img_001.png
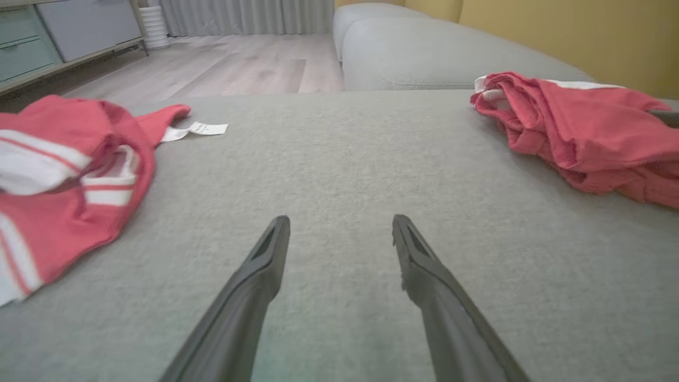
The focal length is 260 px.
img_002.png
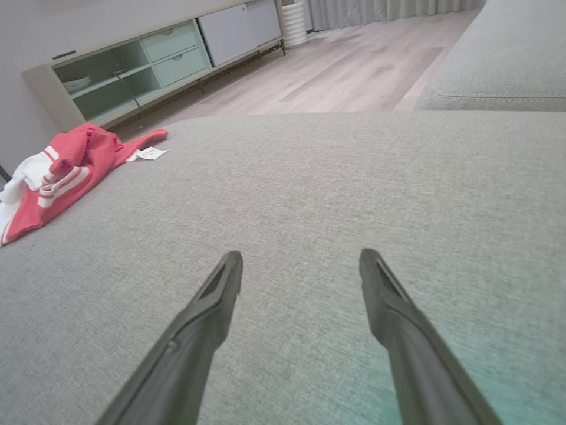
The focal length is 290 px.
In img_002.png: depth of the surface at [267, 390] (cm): 11.8
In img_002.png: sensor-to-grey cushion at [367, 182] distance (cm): 20.8
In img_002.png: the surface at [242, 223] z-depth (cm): 21.0
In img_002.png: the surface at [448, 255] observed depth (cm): 14.0
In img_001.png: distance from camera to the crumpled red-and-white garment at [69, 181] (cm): 17.1
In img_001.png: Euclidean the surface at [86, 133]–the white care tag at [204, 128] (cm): 10.3
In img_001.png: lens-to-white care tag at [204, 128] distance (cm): 27.0
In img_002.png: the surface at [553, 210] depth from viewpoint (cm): 14.4
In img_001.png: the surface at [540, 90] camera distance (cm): 20.1
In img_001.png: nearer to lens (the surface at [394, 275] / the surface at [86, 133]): surface at [394, 275]
